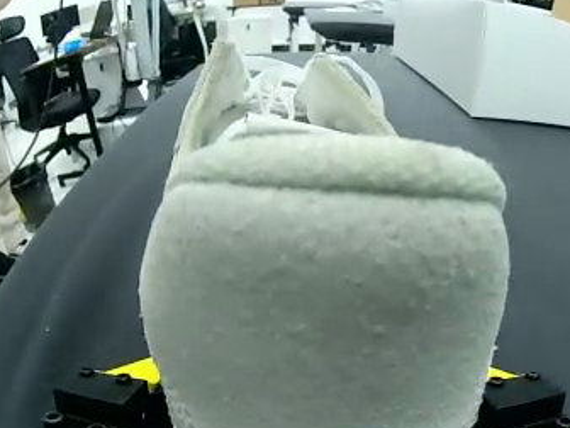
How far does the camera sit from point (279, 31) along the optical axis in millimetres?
3977

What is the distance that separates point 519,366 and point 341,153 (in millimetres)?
142

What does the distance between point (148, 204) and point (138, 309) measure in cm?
9.9

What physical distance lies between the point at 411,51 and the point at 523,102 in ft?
0.842

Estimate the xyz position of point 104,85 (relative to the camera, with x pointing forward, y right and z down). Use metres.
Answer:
(2.146, -1.255, -0.884)

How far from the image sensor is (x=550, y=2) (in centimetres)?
279.3

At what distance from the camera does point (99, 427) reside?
0.063 m

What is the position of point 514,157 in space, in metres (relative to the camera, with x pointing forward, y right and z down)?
(0.289, 0.217, -0.057)

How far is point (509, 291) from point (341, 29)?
1471 millimetres

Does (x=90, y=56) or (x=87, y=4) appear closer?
(x=90, y=56)

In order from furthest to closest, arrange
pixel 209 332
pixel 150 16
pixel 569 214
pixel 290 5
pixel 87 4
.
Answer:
pixel 87 4 > pixel 290 5 > pixel 150 16 > pixel 569 214 > pixel 209 332

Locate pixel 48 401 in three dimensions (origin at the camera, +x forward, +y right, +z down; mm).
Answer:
(121, -110, 83)

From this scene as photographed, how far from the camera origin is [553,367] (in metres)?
0.119

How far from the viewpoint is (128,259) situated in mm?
199

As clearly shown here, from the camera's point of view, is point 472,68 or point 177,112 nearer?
point 472,68

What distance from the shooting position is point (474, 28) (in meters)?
0.325

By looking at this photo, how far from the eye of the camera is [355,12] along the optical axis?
68.89 inches

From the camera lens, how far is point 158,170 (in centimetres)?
28.9

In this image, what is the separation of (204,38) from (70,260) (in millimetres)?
4345

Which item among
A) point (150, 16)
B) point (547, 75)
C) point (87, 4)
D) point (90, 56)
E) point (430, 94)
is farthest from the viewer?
point (87, 4)

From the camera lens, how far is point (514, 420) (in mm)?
61

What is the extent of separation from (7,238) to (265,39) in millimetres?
3126

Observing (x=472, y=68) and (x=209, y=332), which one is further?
(x=472, y=68)
